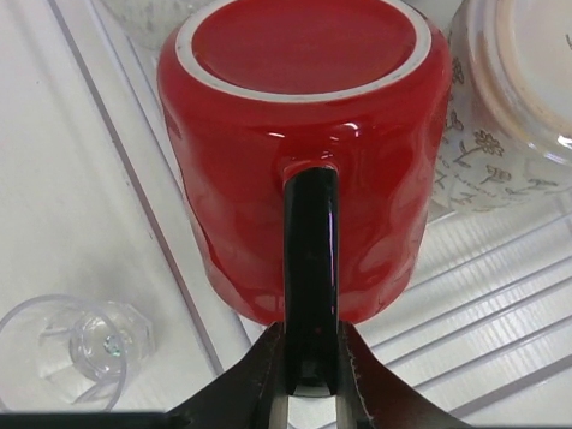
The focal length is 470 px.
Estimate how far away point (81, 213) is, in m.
0.279
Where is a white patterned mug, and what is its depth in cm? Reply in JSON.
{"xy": [568, 99], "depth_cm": 14.1}
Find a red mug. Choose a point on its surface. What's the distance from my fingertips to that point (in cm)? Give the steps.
Where the fingertips would meet: at (312, 334), depth: about 14.9 cm
Red mug: at (285, 81), depth: about 11.9 cm
Ahead = object depth - fingertip depth = 11.9 - 14.9 = -3.0 cm
Right of the fingertips: about -0.7 cm
Down from the fingertips: about -6.8 cm
Distance = sqrt(ahead^2 + right^2 + down^2) = sqrt((-3.0)^2 + (-0.7)^2 + (-6.8)^2) = 7.5 cm
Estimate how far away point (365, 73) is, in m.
0.118
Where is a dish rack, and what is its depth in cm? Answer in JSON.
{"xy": [525, 296], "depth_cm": 28.1}
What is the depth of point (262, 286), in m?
0.150
